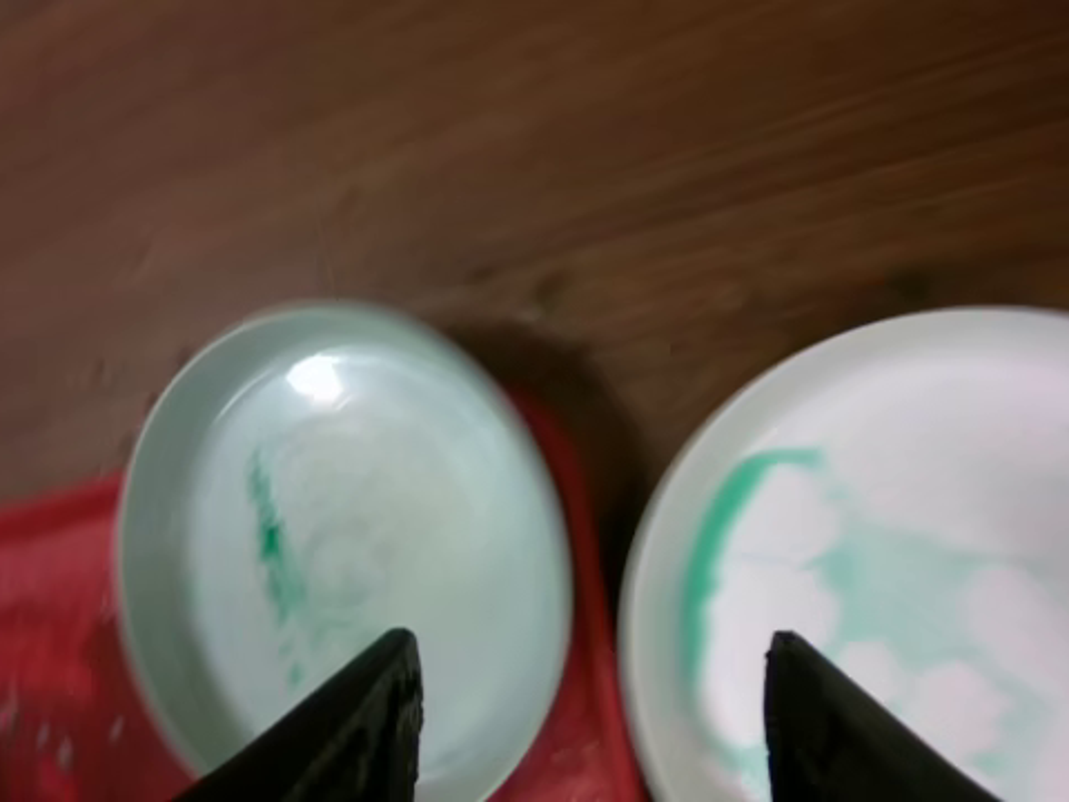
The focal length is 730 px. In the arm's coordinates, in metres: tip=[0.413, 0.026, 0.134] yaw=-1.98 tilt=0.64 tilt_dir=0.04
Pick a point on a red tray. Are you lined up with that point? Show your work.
Red tray: at (16, 722)
Where the gripper would land if lowered vertically: (731, 568)
Gap right in the image ~ -0.322 m
Gap up in the image ~ -0.081 m
Image right, in the arm's axes = (cos(yaw), sin(yaw)) = (cos(-1.98), sin(-1.98)) = (-0.398, -0.917)
Image up, in the arm's axes = (-sin(yaw), cos(yaw)) = (0.917, -0.398)
Move = gap right * image right + gap up * image up = -0.322 * (-0.398, -0.917) + (-0.081) * (0.917, -0.398) = (0.054, 0.328) m
Goal = tip + move = (0.413, 0.026) + (0.054, 0.328) = (0.467, 0.354) m
Distance to move = sqrt(0.054**2 + 0.328**2) = 0.332 m
Lined up (within 0.02 m)? 0.332 >= 0.02, so no
